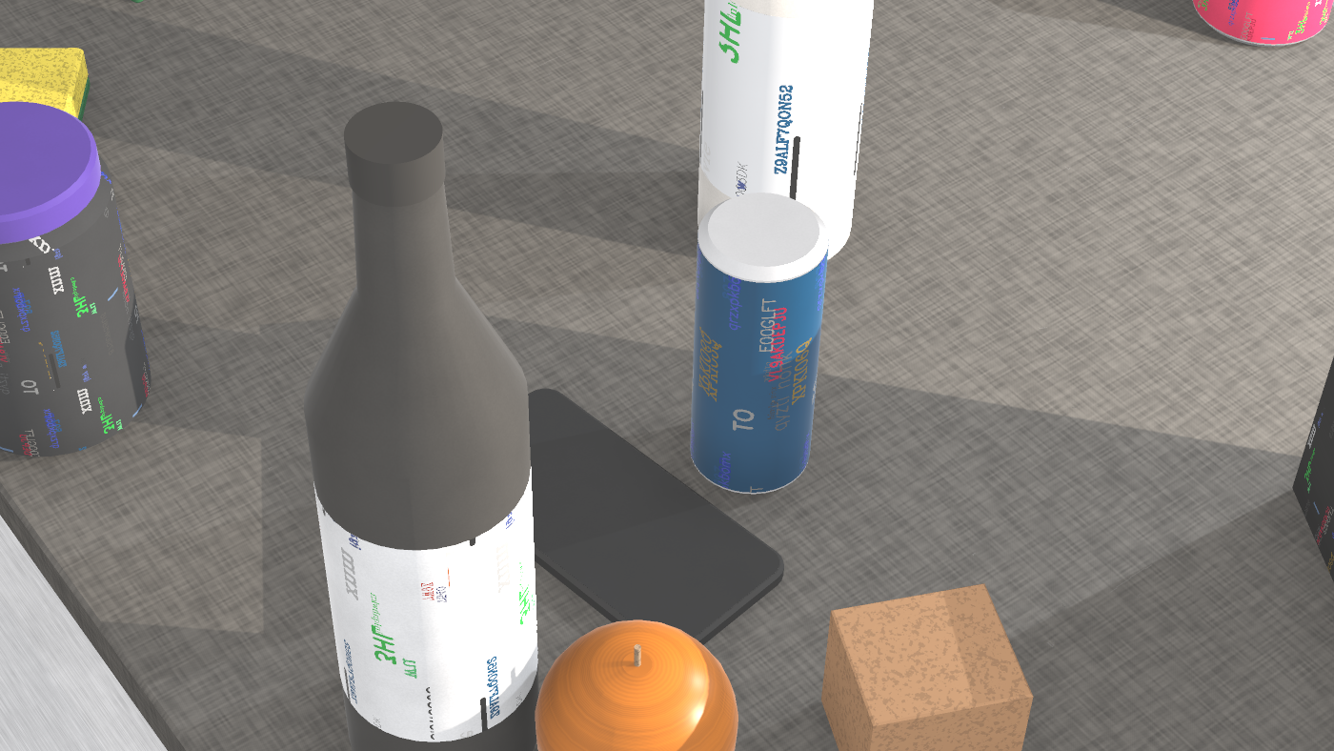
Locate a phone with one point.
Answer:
(636, 529)

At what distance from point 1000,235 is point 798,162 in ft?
0.419

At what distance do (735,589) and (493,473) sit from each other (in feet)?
0.691

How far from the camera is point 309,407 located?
2.514 ft

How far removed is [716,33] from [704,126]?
0.060 meters

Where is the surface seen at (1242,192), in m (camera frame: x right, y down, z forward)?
(0.289, -0.092, 1.146)

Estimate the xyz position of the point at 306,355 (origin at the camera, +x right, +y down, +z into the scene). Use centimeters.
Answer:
(-16.6, -0.9, 105.3)

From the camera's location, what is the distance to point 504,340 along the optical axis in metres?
1.062

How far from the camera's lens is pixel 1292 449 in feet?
3.352

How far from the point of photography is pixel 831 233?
1094 mm

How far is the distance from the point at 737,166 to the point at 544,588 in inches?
9.00

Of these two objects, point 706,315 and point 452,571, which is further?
point 706,315

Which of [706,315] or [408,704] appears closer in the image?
[408,704]

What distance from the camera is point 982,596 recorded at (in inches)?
34.78

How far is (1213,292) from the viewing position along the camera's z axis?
1.094m

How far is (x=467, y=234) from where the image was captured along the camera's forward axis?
3.653 ft

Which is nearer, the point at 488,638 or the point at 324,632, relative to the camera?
the point at 488,638

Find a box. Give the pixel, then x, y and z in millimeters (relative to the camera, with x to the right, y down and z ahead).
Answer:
(924, 676), at (97, 113, 856)

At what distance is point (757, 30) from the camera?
3.282 ft
